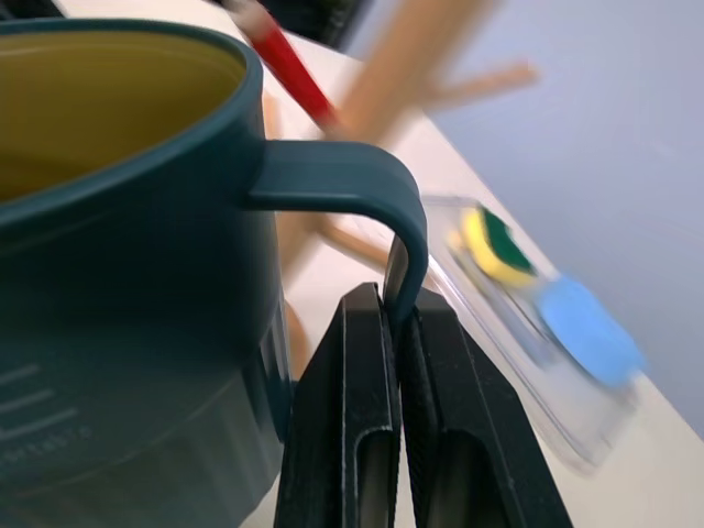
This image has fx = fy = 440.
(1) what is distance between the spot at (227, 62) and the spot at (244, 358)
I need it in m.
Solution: Estimated: 0.056 meters.
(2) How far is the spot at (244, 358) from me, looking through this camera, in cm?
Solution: 8.1 centimeters from the camera.
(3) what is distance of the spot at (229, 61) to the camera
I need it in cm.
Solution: It's 8.1 centimeters away.
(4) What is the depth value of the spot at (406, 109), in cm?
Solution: I'd estimate 16.2 centimeters.
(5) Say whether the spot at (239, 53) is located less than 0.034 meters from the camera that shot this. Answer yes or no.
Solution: no
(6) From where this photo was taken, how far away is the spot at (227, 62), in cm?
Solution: Approximately 8.1 centimeters.
